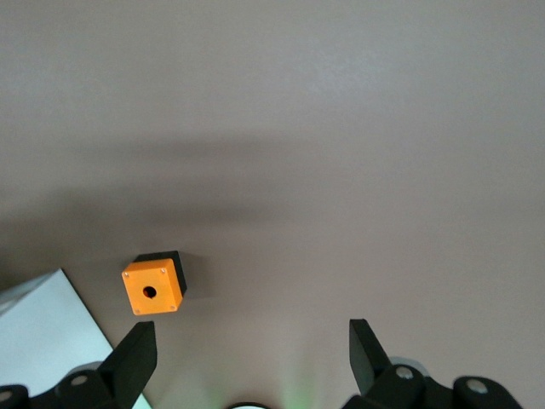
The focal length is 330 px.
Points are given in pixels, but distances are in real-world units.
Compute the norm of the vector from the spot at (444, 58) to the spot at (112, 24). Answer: Around 46.5 centimetres.
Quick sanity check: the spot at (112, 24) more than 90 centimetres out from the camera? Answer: no
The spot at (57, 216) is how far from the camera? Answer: The depth is 54.2 centimetres.
